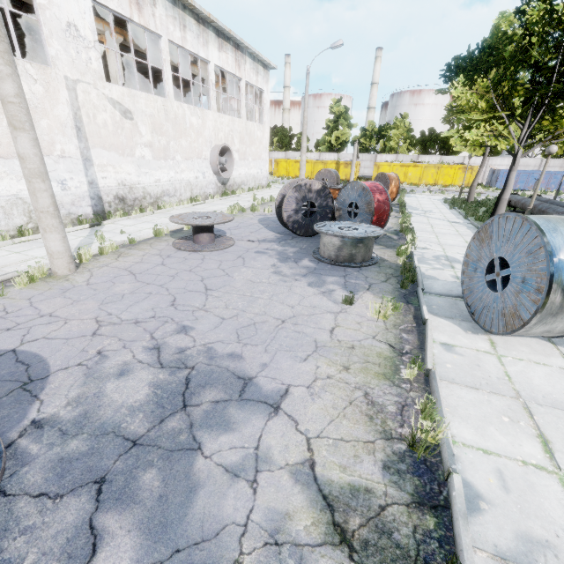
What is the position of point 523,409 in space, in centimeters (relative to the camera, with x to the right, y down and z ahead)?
(302, 159, 352)

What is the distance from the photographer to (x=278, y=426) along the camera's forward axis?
3195mm

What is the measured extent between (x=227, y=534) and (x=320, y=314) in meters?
3.75

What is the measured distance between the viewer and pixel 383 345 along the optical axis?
4.66 m

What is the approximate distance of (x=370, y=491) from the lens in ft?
8.51

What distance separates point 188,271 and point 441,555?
6.75 m

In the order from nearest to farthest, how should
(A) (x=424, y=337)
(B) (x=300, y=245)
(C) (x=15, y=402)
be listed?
(C) (x=15, y=402) < (A) (x=424, y=337) < (B) (x=300, y=245)

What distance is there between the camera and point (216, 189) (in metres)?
20.0

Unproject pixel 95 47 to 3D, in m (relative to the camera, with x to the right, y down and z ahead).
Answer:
(-7.22, -9.10, 10.93)

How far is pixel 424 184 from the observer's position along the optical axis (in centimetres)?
3488

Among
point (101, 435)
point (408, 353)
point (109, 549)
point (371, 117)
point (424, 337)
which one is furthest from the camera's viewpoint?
point (371, 117)

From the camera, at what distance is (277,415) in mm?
3326

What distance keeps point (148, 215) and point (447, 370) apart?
14.0 metres

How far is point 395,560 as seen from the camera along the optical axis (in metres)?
2.15

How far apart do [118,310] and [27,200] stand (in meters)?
7.83

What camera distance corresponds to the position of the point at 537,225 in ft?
13.5

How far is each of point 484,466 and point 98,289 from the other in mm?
7174

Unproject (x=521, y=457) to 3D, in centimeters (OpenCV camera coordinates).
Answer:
(249, 183, 294)

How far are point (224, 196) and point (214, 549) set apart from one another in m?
19.8

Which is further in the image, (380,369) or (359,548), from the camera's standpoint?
(380,369)

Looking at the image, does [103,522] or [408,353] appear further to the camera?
[408,353]

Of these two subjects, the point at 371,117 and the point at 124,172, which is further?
the point at 371,117

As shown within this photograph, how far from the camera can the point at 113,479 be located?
2.62 m
